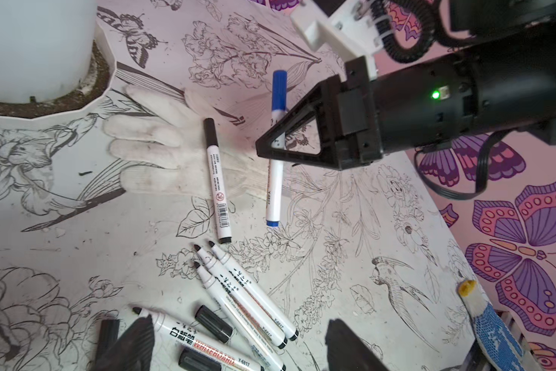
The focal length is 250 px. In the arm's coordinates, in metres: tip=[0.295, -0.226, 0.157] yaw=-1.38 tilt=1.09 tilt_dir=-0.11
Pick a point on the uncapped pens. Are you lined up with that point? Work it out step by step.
Uncapped pens: pixel (245, 303)
Going straight down, the gripper lands at: (152, 344)
Gap right in the picture ≈ 0.081 m
Gap up in the picture ≈ 0.032 m
Picture right, in the arm's axes = (cos(yaw), sin(yaw)) = (cos(-1.38), sin(-1.38)) = (0.190, -0.982)
Picture up, in the arm's axes = (-sin(yaw), cos(yaw)) = (0.982, 0.190)
Move = gap right * picture right + gap up * picture up = 0.081 * (0.190, -0.982) + 0.032 * (0.982, 0.190) = (0.047, -0.073) m
Goal = tip + move = (0.295, -0.226) + (0.047, -0.073) = (0.342, -0.299) m
Length of the move = sqrt(0.047^2 + (-0.073)^2) = 0.087 m
Lined up (within 0.02 m)? 0.087 >= 0.02, so no
